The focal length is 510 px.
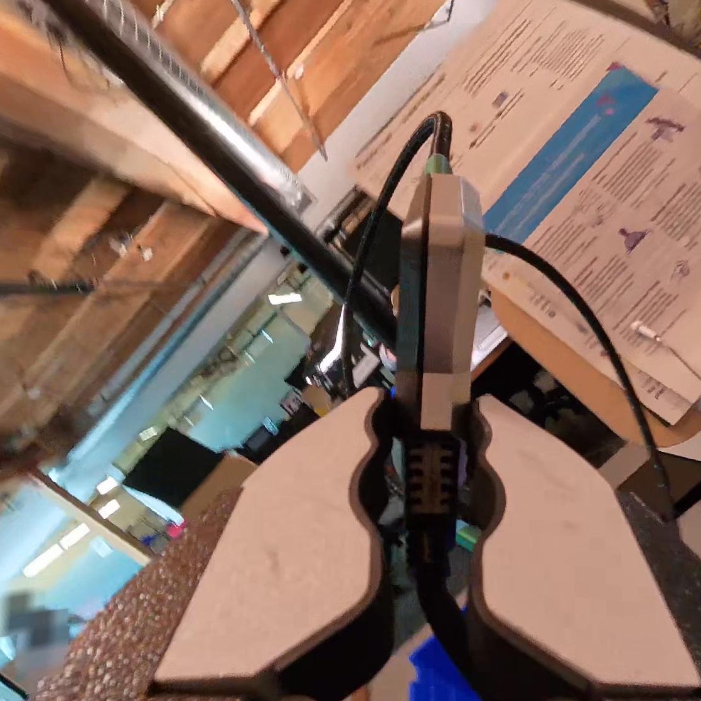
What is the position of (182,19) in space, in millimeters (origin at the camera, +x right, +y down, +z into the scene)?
(-1072, -2190, 4262)

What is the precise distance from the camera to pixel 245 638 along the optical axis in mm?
64

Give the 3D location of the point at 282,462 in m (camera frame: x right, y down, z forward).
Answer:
(-0.012, 0.023, 0.101)

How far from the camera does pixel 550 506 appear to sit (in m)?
0.080

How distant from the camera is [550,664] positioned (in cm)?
5.5

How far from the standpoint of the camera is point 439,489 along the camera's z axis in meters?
0.121

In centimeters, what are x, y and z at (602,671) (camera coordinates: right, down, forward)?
(3.1, 4.0, 5.2)

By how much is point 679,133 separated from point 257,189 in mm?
577

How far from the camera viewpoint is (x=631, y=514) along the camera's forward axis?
0.250 ft

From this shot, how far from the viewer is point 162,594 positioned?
2.87 inches

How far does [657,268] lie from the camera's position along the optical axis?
440 millimetres

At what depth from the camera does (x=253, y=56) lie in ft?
17.411

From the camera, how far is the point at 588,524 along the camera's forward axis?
2.96 inches
